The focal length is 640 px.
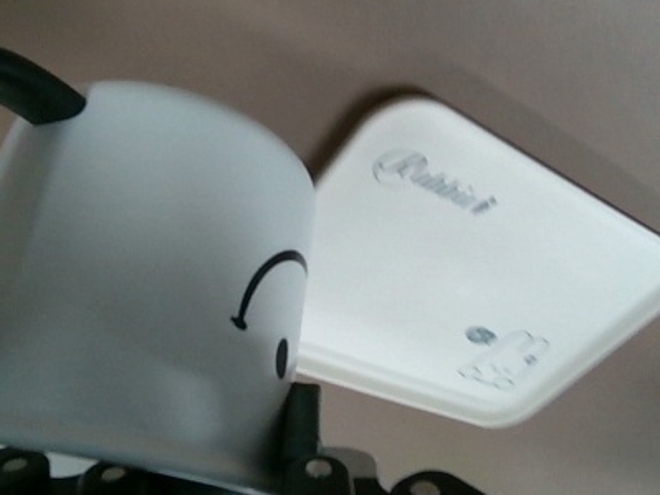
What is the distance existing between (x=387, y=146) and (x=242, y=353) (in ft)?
0.823

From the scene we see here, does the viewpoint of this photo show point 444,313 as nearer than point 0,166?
No

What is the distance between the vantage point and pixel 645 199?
43.6 cm

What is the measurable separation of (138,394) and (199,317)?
0.019 meters

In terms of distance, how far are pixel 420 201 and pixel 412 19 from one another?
0.387 feet

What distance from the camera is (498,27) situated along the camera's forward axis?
33.1cm

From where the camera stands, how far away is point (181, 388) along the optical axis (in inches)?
4.68

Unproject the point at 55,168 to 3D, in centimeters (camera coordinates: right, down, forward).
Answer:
(-5.6, -1.6, 12.8)

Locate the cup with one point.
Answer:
(136,277)

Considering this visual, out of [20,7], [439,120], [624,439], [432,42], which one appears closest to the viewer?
[20,7]

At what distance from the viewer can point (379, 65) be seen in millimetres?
334

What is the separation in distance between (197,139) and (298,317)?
0.049m

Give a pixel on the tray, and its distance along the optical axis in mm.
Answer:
[475,277], 453 mm

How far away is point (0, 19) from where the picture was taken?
28.2cm

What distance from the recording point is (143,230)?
124mm

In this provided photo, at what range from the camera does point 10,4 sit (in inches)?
10.99

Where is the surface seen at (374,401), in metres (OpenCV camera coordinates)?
(0.036, 0.125, 0.536)

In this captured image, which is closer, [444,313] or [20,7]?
[20,7]

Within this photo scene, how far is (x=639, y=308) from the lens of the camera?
50.9 cm
